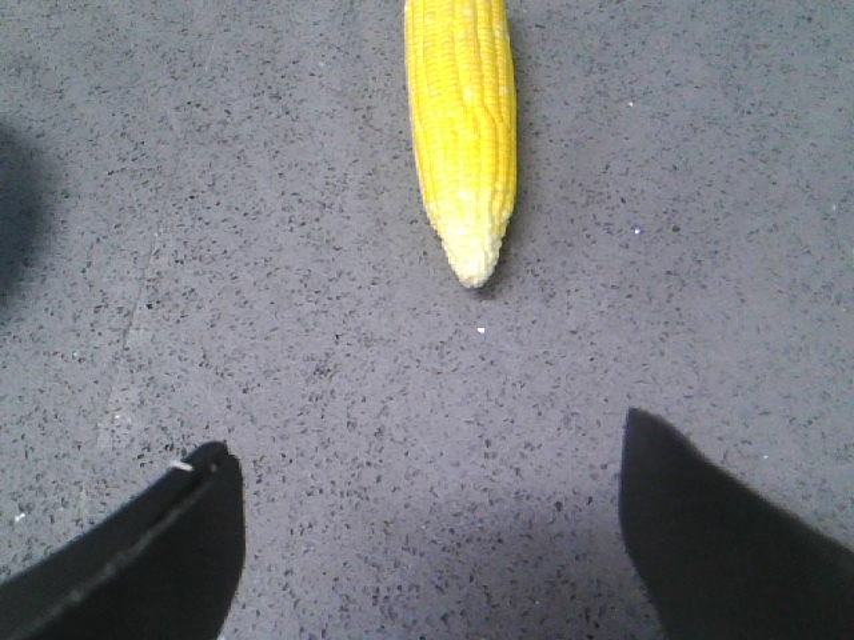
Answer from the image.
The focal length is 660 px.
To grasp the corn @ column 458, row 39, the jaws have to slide right.
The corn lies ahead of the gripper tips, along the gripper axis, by 224 millimeters.
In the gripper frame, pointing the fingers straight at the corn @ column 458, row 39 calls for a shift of 11 millimeters right and 78 millimeters up.
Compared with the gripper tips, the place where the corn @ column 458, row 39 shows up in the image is higher.
